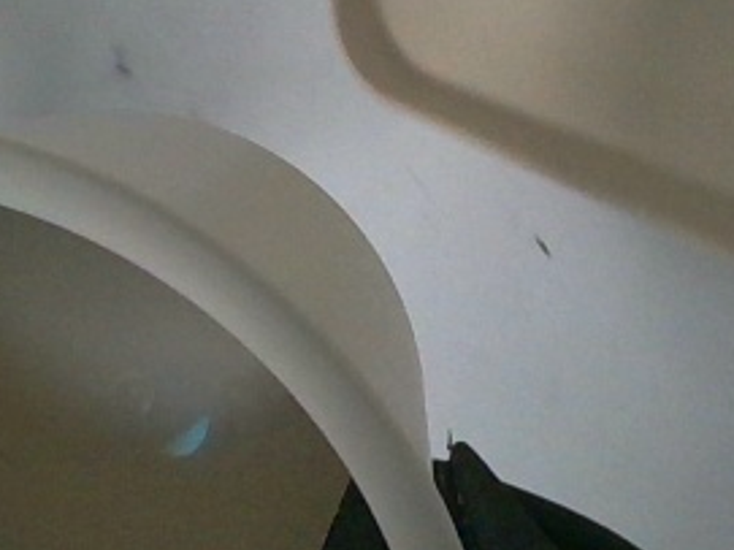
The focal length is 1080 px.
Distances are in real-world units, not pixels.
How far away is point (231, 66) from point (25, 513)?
0.19 meters

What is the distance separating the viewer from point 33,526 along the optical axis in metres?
0.16

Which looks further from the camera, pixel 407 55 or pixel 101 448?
pixel 407 55

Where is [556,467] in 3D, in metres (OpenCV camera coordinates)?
(0.045, 0.046, 0.263)

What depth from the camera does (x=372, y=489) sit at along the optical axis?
78 mm

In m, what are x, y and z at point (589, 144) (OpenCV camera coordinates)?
(0.051, -0.030, 0.254)

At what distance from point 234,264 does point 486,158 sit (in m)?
0.20

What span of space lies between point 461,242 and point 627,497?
0.237ft

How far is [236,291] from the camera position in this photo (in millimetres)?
73

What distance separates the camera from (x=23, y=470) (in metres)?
0.16

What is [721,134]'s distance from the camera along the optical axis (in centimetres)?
23.5

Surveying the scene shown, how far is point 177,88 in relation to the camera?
0.34 metres

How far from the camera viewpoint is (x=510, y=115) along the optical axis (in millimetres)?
266

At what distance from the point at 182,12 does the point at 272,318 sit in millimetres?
276

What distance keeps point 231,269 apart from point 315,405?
11 mm

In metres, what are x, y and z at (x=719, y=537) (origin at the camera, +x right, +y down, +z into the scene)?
(0.076, 0.057, 0.242)

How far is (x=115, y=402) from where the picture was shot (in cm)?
15.7

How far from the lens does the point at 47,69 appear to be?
1.240ft

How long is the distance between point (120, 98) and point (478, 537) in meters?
0.29
